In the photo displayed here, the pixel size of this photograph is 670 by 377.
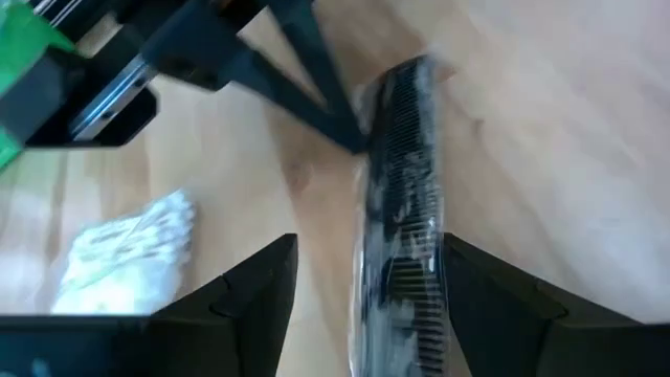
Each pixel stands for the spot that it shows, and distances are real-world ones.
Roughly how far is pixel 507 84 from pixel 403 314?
76mm

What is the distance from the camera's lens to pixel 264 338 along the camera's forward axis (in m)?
0.074

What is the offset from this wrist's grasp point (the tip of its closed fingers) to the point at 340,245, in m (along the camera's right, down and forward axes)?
(-0.009, 0.000, 0.006)

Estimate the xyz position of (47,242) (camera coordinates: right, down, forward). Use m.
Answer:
(-0.187, 0.034, 0.219)

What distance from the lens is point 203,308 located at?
6.0 centimetres

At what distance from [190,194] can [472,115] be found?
0.120m

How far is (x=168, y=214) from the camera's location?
14.4 cm

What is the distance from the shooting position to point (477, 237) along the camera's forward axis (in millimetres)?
96

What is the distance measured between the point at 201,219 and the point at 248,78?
7.6 cm

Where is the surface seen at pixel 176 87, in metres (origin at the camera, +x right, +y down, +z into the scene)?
(-0.092, -0.059, 0.195)

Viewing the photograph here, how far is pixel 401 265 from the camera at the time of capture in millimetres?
99

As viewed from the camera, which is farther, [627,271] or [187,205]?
[187,205]

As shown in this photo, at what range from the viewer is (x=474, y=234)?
97 mm

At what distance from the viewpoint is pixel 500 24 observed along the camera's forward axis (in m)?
0.111

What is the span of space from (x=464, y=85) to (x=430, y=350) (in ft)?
0.267

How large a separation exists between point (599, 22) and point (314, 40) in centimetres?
8.4

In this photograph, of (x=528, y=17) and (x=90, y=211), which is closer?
(x=528, y=17)

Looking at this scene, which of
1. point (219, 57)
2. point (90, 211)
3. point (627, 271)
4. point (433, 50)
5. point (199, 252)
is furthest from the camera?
point (90, 211)

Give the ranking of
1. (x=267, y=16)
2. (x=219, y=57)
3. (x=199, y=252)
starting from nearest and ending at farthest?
(x=219, y=57), (x=199, y=252), (x=267, y=16)

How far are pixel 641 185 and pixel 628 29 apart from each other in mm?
45

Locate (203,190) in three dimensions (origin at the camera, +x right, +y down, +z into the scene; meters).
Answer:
(-0.061, 0.000, 0.158)

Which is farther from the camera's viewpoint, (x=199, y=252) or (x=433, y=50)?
(x=199, y=252)

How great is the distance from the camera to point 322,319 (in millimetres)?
111

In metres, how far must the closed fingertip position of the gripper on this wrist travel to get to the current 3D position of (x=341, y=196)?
0.021

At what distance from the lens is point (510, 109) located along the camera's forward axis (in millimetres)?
102

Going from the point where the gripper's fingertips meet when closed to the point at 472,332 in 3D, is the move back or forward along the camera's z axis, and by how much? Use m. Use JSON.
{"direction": "back", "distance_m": 0.027}

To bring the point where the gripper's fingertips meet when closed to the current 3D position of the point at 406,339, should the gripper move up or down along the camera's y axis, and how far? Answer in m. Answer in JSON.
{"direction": "down", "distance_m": 0.023}
